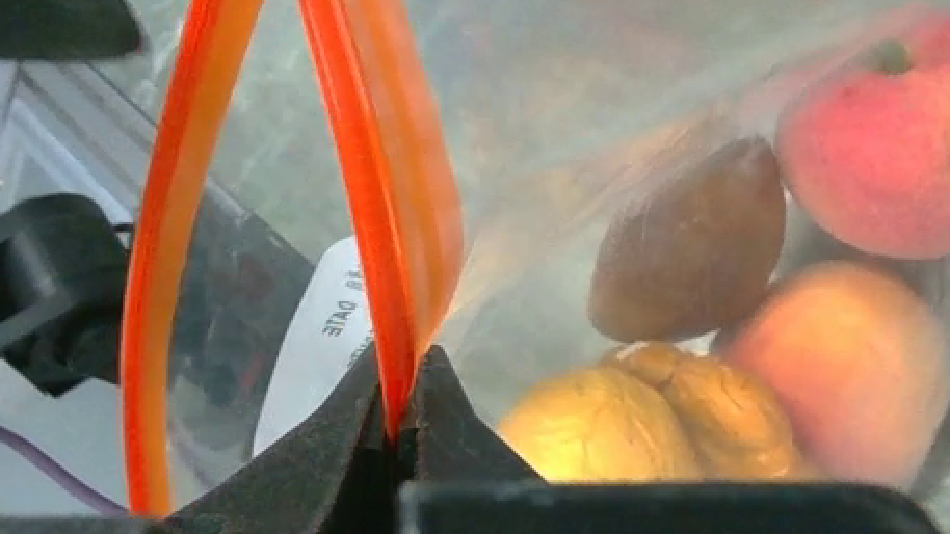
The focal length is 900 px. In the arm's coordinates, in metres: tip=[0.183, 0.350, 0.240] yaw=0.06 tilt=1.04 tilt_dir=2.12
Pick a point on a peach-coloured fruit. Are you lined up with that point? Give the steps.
Peach-coloured fruit: pixel (911, 140)
Where the gripper would land if lowered straight down: (755, 310)
Error right in the image ≈ 0.043 m
Error up in the image ≈ 0.050 m
Image right, in the arm's axes = (cos(yaw), sin(yaw)) = (cos(0.06), sin(0.06)) = (0.998, 0.060)
Image up, in the arm's axes = (-sin(yaw), cos(yaw)) = (-0.060, 0.998)
Move = error right × image right + error up × image up = 0.043 × (0.998, 0.060) + 0.050 × (-0.060, 0.998) = (0.040, 0.052) m
Goal = tip + move = (0.183, 0.350) + (0.040, 0.052) = (0.223, 0.402) m
Length of the move = √(0.040² + 0.052²) = 0.066 m
Lined up (within 0.02 m)? 0.066 ≥ 0.02, so no
